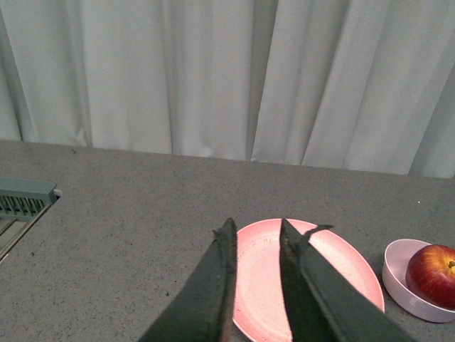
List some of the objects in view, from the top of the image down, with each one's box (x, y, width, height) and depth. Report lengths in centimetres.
1. gray curtain: [0, 0, 455, 177]; 57.9 cm
2. green dish rack: [0, 177, 58, 84]; 58.5 cm
3. pink plate: [233, 219, 152, 123]; 36.7 cm
4. pink bowl: [382, 239, 73, 84]; 44.7 cm
5. red apple: [405, 244, 50, 66]; 37.0 cm

